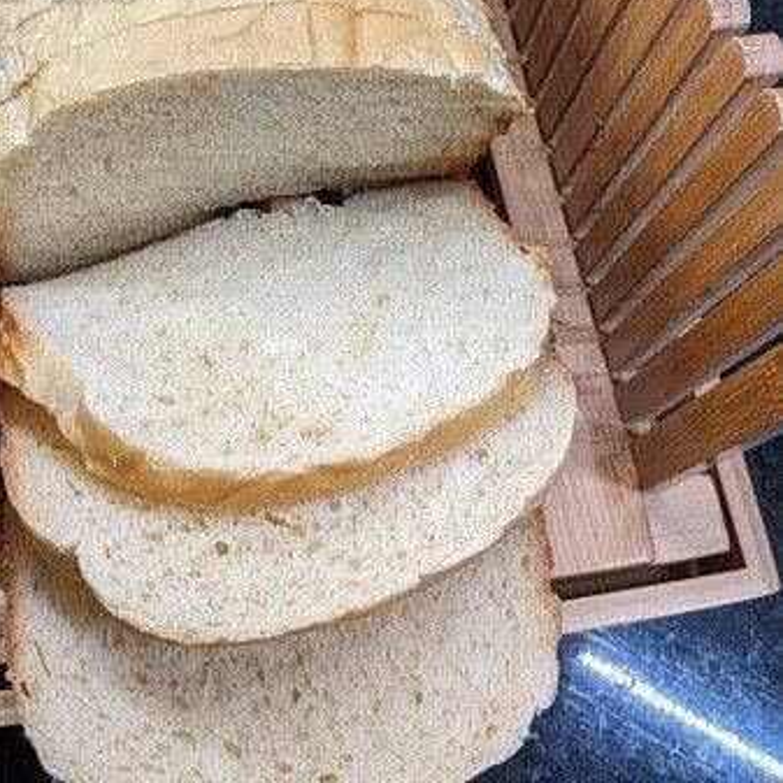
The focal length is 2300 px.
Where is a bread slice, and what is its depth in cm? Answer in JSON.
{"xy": [286, 540], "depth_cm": 53.8}
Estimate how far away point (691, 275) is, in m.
0.554
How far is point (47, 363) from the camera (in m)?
0.542
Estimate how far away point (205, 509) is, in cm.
54.0
